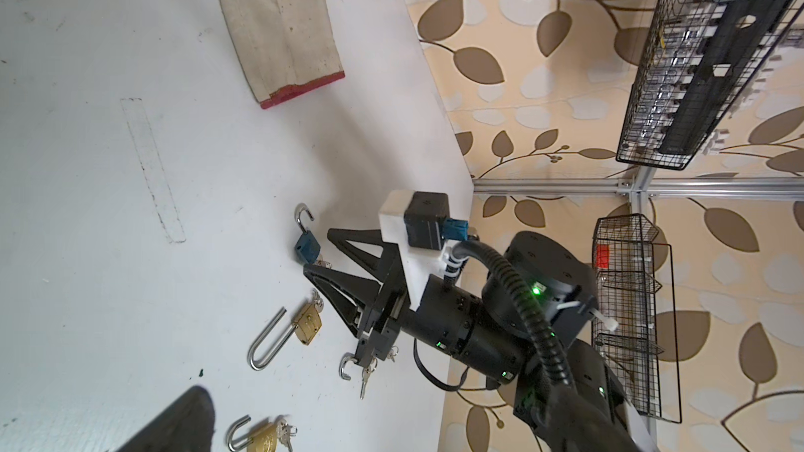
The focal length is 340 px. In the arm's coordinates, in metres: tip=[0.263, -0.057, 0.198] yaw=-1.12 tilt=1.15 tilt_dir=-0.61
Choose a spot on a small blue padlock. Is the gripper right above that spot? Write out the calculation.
Small blue padlock: pixel (308, 245)
Going straight down, the gripper lands at: (63, 318)
Offset right in the image: about 0.183 m
Offset up in the image: about 0.022 m
Image right, in the arm's axes = (cos(yaw), sin(yaw)) = (cos(-1.12), sin(-1.12)) = (0.436, -0.900)
Image up, in the arm's axes = (-sin(yaw), cos(yaw)) = (0.900, 0.436)
Move = offset right * image right + offset up * image up = 0.183 * (0.436, -0.900) + 0.022 * (0.900, 0.436) = (0.100, -0.155) m
New position = tip + move = (0.263, -0.057) + (0.100, -0.155) = (0.363, -0.212) m
Length of the move = sqrt(0.100^2 + (-0.155)^2) = 0.184 m
Lined up (within 0.02 m)? 0.184 >= 0.02, so no
